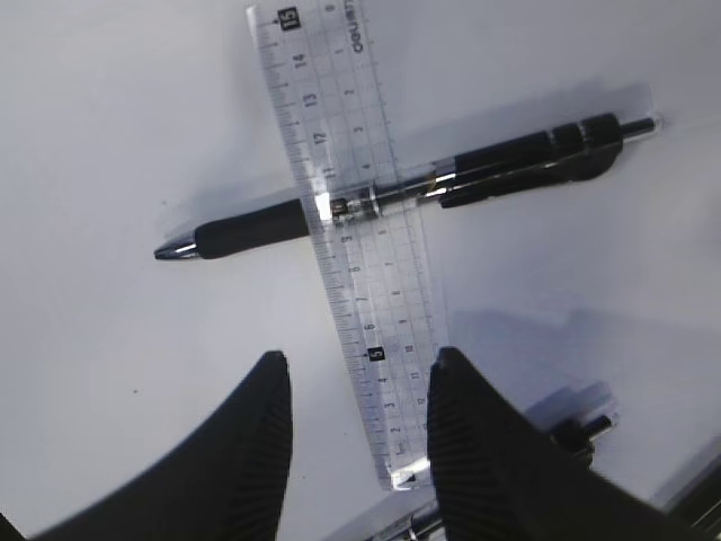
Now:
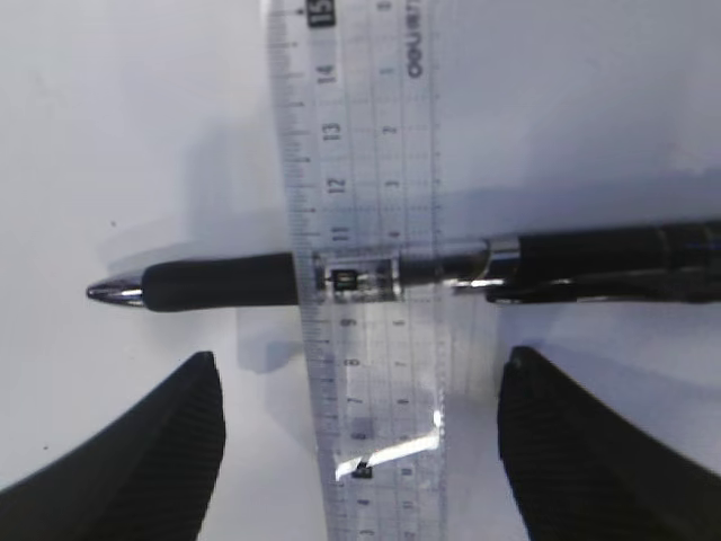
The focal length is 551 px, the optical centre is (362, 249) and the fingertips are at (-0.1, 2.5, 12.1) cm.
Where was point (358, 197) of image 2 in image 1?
[337, 143]
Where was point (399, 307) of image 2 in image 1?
[380, 220]
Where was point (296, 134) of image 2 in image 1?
[287, 106]
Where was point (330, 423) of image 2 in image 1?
[347, 320]
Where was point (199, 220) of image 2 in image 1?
[224, 187]
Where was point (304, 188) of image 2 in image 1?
[299, 144]
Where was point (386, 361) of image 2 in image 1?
[378, 263]
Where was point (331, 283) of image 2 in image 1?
[329, 211]
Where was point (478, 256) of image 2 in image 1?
[428, 174]
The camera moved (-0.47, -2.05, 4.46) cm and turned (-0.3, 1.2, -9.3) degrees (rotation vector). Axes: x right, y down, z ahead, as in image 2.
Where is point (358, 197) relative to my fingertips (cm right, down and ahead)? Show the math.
Match in image 1: (337, 143)
Lens distortion: small
With the camera's turn undone = (337, 143) rotated by (0.3, -1.2, 9.3) degrees = (343, 136)
Shift in y = 136 - 197 = -61 px
Pixels from centre = 136 - 249 = -113 px
Depth = (focal length × move down - pixels from centre × move ahead) / shift = (551 × (-2.05) - (-113) × 4.46) / (-61) = (-1129.55 - (-503.98)) / (-61) = -625.57 / (-61) = 10.3 cm
Right of the camera = (x - centre x) × depth / focal length = (358 - 362) × 10.3 / 551 = -0.1 cm
Down from the camera = (y - centre y) × depth / focal length = (197 - 249) × 10.3 / 551 = -1.0 cm
Offset = (right, down, depth) - fingertips = (-0.1, -1.0, 10.3) - (-0.1, 2.5, 12.1) = (0.0, -3.5, -1.8) cm
Between the fingers? no
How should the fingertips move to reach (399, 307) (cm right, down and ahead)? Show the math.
Match in image 1: (380, 220)
Lens distortion: small
With the camera's turn undone = (380, 220) rotated by (0.3, -1.2, 9.3) degrees = (373, 219)
Shift in y = 219 - 307 = -88 px
Pixels from centre = 219 - 249 = -30 px
Depth = (focal length × move down - pixels from centre × move ahead) / shift = (551 × (-2.05) - (-30) × 4.46) / (-88) = (-1129.55 - (-133.8)) / (-88) = -995.75 / (-88) = 11.3 cm
Right of the camera = (x - centre x) × depth / focal length = (399 - 362) × 11.3 / 551 = 0.8 cm
Down from the camera = (y - centre y) × depth / focal length = (307 - 249) × 11.3 / 551 = 1.2 cm
Offset = (right, down, depth) - fingertips = (0.8, 1.2, 11.3) - (-0.1, 2.5, 12.1) = (0.9, -1.3, -0.8) cm
Between the fingers? maybe
